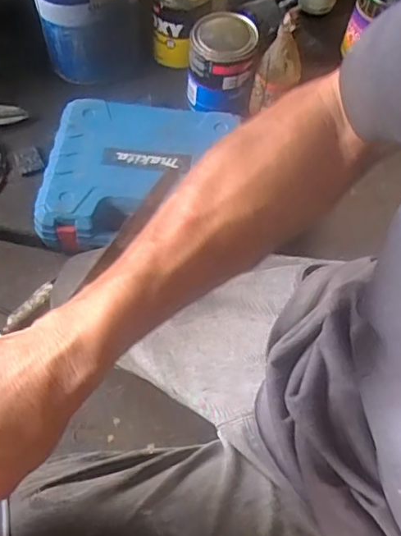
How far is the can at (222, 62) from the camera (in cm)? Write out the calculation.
Edges: (222, 11), (222, 113)
Real span ≈ 16.1 cm
Apparent span = 113 - 11 = 102 px
Focal length ≈ 540 px
Distance = focal length × real span / apparent span = 540 × 16.1 / 102 = 85.2 cm
